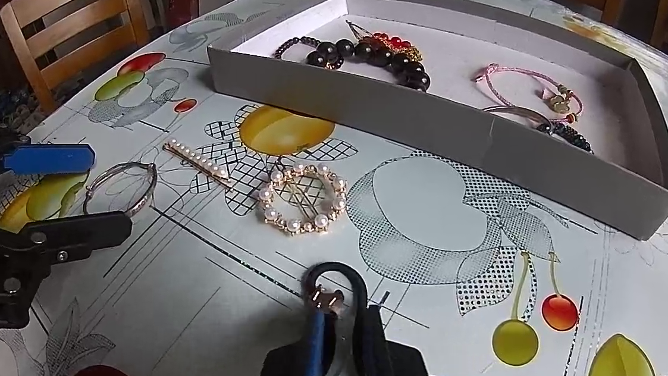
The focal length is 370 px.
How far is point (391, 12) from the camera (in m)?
0.309
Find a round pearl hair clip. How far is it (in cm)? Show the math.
Pixel: (316, 220)
Edge pixels: (256, 199), (345, 199)
Apparent span = 345 - 256 = 89 px
Physical span ≈ 4.0 cm
Distance = focal length · physical span / apparent span = 370 · 4.0 / 89 = 16.6 cm
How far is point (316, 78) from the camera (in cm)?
18.5
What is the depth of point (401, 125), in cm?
18.2
